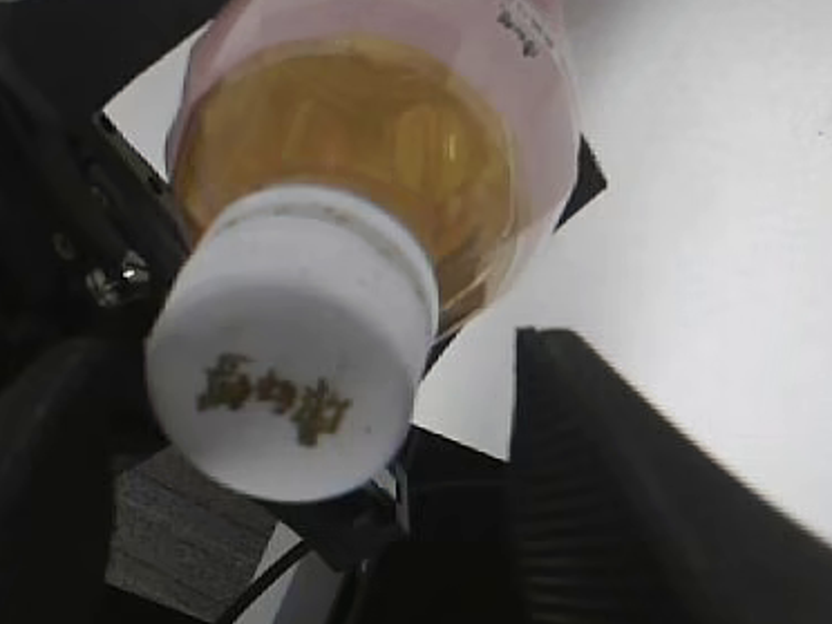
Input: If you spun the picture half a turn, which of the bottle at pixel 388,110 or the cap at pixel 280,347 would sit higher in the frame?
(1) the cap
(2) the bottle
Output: (1)
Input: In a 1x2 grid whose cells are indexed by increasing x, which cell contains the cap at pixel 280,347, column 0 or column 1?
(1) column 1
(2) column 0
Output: (2)
